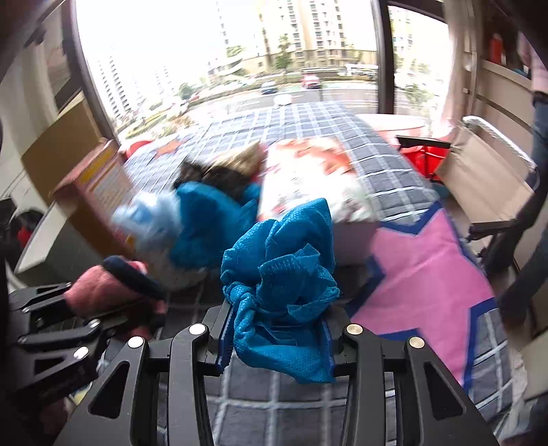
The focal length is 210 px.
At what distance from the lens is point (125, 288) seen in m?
0.11

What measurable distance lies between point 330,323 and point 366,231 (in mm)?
93

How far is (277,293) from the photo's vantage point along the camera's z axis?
9.2 cm

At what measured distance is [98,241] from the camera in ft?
0.65

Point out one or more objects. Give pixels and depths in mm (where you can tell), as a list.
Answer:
- folding chair [490, 172]
- red bag [425, 154]: 635 mm
- cardboard box [92, 192]
- white patterned pillow [308, 175]: 186 mm
- crumpled blue mesh cloth [284, 268]
- darker blue garment [206, 220]: 165 mm

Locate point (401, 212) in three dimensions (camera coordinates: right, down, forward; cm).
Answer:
(14.2, -2.5, 20.9)

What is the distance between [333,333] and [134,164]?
68.1 centimetres

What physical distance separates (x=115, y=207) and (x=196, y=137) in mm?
421

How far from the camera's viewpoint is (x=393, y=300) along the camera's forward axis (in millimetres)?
155

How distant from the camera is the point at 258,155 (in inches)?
10.37

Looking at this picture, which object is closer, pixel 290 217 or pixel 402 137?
pixel 290 217

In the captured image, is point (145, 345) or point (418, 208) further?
point (418, 208)

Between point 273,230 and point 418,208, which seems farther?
point 418,208

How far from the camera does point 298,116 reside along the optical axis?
0.49m

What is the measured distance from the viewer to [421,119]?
25.87 inches

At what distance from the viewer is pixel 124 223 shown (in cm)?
15.9

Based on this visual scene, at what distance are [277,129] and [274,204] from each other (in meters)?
0.35

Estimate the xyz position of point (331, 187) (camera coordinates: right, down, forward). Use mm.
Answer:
(46, -39, 170)
